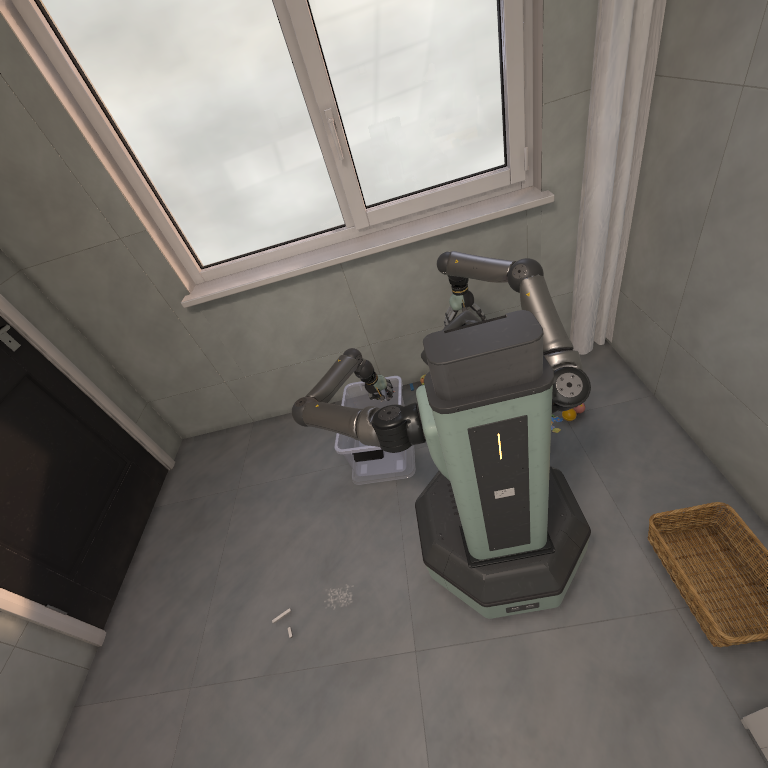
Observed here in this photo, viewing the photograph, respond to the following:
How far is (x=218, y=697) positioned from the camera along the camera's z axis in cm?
130.8

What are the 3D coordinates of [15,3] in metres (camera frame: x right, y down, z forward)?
(-1.100, -1.136, 1.166)

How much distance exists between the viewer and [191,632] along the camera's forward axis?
1489 mm

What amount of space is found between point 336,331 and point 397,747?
1544 mm

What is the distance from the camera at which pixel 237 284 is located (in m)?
1.673

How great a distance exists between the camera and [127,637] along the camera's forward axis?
1.540 metres

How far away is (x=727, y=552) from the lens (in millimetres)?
1234

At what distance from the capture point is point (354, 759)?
1.109 meters

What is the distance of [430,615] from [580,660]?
0.455 meters

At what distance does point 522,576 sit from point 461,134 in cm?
302.7

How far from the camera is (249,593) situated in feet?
5.058

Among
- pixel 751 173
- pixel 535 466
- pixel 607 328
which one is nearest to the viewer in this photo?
pixel 535 466

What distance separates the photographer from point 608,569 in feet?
4.215

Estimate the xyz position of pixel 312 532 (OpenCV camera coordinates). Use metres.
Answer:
(-0.305, 0.633, 1.665)

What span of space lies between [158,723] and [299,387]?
4.663 feet

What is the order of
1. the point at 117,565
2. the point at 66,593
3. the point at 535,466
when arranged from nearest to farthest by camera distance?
the point at 535,466, the point at 66,593, the point at 117,565

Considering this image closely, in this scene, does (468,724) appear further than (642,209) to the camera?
No

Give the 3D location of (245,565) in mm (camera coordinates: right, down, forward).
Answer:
(-580, 759, 1634)

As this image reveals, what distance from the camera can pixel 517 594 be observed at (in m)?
1.125

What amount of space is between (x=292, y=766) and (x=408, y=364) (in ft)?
5.232

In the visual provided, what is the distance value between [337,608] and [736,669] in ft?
3.844

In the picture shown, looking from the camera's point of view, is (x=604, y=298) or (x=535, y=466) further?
(x=604, y=298)

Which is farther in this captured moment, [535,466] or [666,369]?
[666,369]
